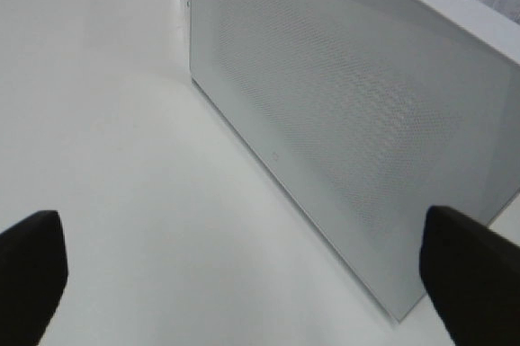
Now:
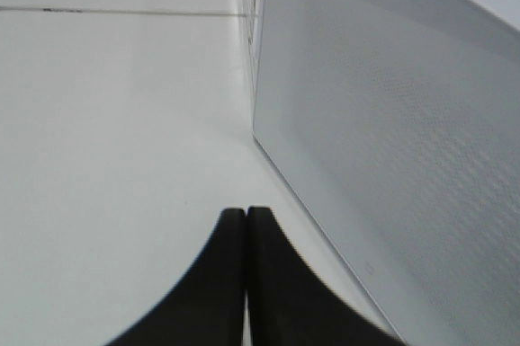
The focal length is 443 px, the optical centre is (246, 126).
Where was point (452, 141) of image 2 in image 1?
[311, 34]
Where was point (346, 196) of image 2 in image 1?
[258, 104]
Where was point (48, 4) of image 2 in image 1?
out of view
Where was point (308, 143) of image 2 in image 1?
[229, 69]
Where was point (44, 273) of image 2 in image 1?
[16, 180]
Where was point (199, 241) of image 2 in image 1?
[146, 155]
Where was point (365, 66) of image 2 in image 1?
out of view
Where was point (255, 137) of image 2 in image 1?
[192, 77]
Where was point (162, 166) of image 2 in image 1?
[114, 103]
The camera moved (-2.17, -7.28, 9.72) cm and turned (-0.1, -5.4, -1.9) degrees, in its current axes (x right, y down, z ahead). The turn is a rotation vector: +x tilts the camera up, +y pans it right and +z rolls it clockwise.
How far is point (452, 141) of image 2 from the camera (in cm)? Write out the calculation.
In image 1: (311, 34)
Lens distortion: small
With the camera's turn undone = (311, 34) rotated by (0.1, 5.4, 1.9) degrees = (358, 34)
Disparity in y = 34 - 141 = -107 px
Pixels from centre = 34 - 126 = -92 px
Depth = (focal length * move down - pixels from centre * move ahead) / disparity = (443 * (-7.28) - (-92) * 9.72) / (-107) = (-3225.04 - (-894.24)) / (-107) = -2330.8 / (-107) = 21.8 cm
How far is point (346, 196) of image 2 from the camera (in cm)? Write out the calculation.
In image 1: (258, 104)
Lens distortion: small
With the camera's turn undone = (258, 104) rotated by (0.1, 5.4, 1.9) degrees = (301, 104)
Disparity in y = 104 - 196 = -92 px
Pixels from centre = 104 - 126 = -22 px
Depth = (focal length * move down - pixels from centre * move ahead) / disparity = (443 * (-7.28) - (-22) * 9.72) / (-92) = (-3225.04 - (-213.84)) / (-92) = -3011.2 / (-92) = 32.7 cm
